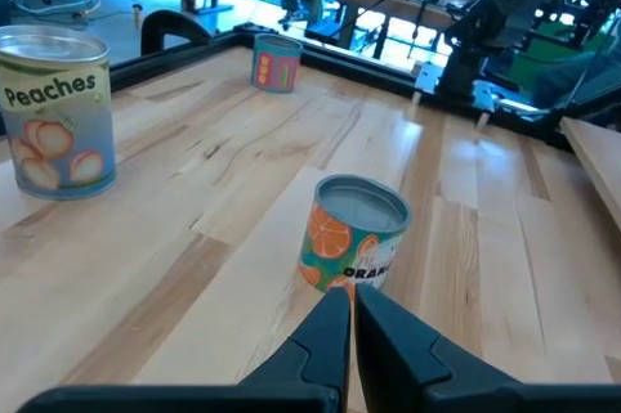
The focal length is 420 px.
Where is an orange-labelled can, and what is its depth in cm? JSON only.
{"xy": [357, 246], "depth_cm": 25.1}
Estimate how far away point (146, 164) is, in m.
0.357
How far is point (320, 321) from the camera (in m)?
0.082
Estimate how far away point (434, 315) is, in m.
0.285
